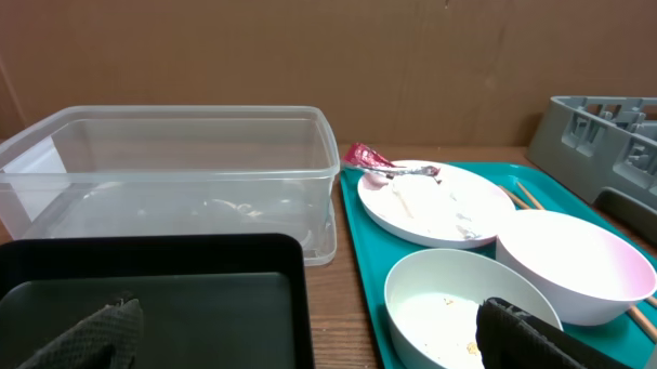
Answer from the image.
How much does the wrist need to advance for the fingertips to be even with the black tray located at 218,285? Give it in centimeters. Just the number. 17.7
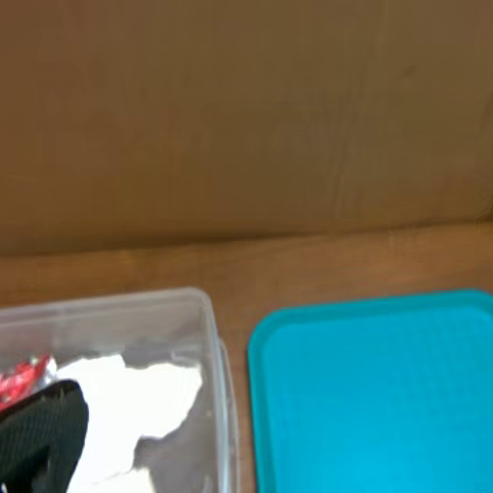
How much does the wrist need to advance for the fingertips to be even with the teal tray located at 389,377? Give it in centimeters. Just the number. 28.8
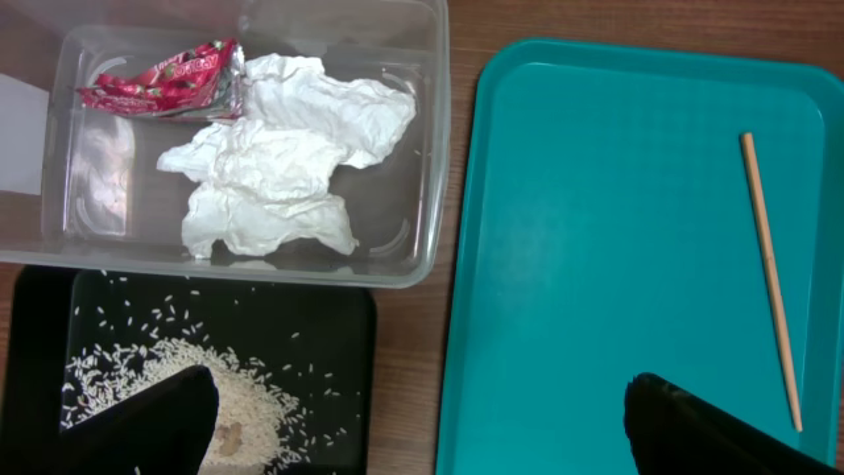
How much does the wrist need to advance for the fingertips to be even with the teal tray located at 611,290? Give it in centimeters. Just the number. 22.4
